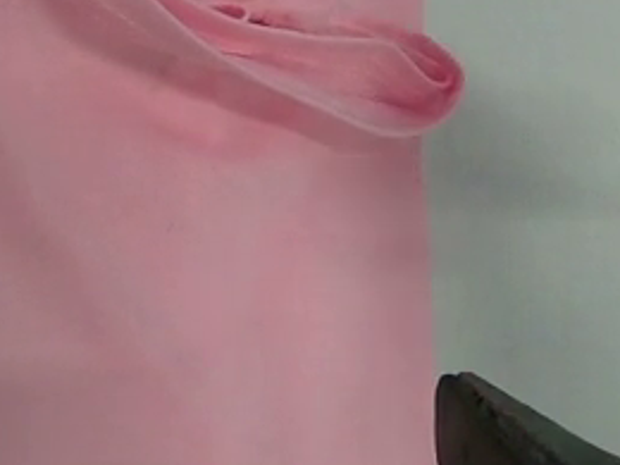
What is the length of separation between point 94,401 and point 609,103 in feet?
1.211

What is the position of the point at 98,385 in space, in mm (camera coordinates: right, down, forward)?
(-64, 46, 277)

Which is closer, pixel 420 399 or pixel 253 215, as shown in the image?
pixel 253 215

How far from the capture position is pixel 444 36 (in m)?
0.424

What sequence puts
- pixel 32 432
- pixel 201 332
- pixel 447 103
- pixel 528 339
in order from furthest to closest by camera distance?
pixel 528 339 > pixel 447 103 > pixel 201 332 > pixel 32 432

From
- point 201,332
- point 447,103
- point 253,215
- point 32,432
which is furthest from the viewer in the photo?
point 447,103

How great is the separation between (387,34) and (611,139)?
20.9cm

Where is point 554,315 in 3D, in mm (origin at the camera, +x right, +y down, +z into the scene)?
(121, 42, 479)

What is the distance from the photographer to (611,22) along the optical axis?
0.547 m

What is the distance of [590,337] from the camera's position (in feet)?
1.664

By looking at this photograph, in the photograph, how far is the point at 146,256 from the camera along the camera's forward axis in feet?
0.964

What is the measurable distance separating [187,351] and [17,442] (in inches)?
2.63

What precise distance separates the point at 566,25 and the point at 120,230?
30.9 centimetres

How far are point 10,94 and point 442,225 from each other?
0.692 feet

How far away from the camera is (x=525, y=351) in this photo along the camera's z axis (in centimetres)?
45.8

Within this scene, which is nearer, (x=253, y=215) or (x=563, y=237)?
(x=253, y=215)

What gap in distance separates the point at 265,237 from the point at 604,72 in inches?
11.12

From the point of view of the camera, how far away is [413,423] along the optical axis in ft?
1.279

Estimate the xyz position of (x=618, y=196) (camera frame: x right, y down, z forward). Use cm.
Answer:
(17.0, -1.9, 54.0)

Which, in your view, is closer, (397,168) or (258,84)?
(258,84)

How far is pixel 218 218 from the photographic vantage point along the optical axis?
0.317m

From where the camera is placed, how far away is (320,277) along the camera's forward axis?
0.354 m

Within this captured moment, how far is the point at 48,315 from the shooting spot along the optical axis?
0.873 ft
